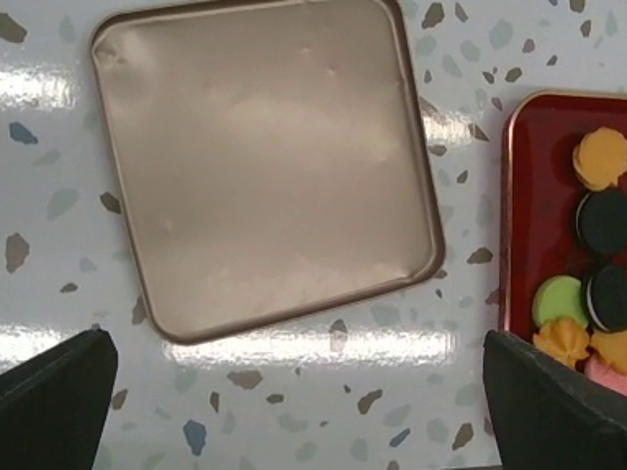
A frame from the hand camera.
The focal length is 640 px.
Prompt: The green cookie @ (x=559, y=298) never gets reached by a sideways scan starting at the image centre if the scan goes which way, left or right?
A. right B. left
Response: B

Prompt: To set a cup down as far from the green cookie @ (x=559, y=298) as possible, which side of the image should it go on, left or right?
A. right B. left
Response: B

Prompt: From the camera's perspective, should a hand pushing the black cookie @ (x=609, y=298) sideways away from the gripper start on its right or left side?
A. right B. left
Response: B

